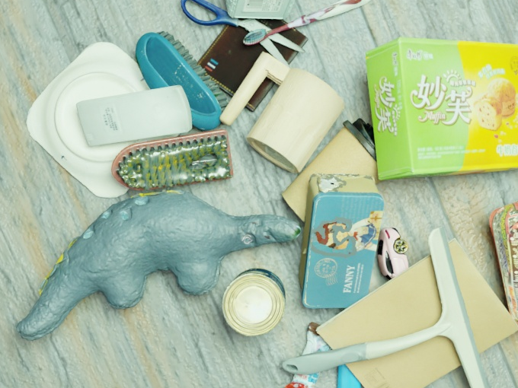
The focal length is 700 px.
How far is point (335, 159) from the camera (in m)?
0.840
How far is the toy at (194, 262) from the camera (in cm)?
85.9
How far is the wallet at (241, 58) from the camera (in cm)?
90.5
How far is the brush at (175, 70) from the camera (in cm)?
86.7
